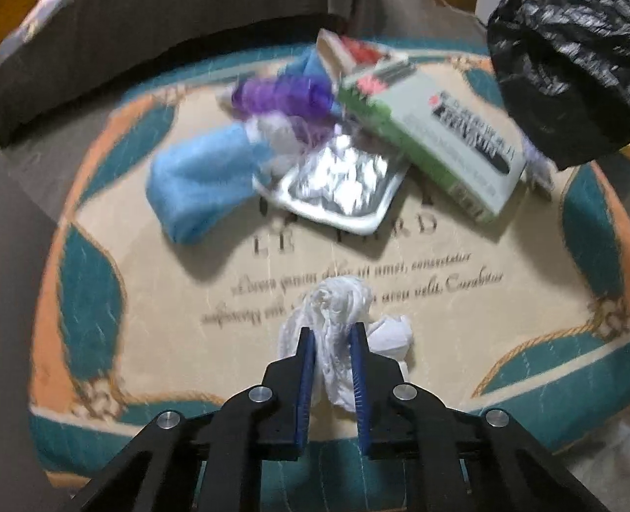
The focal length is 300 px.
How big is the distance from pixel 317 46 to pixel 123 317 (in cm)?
24.1

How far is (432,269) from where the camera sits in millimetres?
160

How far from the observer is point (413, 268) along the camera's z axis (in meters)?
0.16

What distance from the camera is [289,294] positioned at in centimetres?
16.1

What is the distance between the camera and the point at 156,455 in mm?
52

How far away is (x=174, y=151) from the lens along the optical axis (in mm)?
167

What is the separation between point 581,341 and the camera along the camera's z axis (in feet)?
0.39

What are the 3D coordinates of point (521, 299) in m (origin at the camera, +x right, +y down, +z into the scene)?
(0.117, 0.025, 0.142)

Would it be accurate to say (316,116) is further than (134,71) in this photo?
No

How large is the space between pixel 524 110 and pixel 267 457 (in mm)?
182

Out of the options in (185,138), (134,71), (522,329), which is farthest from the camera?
(134,71)

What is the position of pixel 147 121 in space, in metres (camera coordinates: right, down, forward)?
(-0.177, -0.140, 0.260)

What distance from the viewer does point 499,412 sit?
2.42 inches

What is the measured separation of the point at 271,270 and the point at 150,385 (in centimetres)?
9.8

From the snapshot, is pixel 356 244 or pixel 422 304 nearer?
pixel 422 304

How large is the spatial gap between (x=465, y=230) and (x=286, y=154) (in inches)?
4.77

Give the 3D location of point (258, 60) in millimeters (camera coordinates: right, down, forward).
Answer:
(-66, -217, 282)

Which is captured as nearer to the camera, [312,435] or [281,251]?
[312,435]

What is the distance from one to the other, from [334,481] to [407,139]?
18.7cm

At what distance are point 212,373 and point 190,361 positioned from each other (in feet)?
0.05

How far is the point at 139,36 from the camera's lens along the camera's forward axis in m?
0.63

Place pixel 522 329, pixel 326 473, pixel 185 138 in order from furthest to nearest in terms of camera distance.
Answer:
pixel 185 138 → pixel 522 329 → pixel 326 473

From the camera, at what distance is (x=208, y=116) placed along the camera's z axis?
0.25m
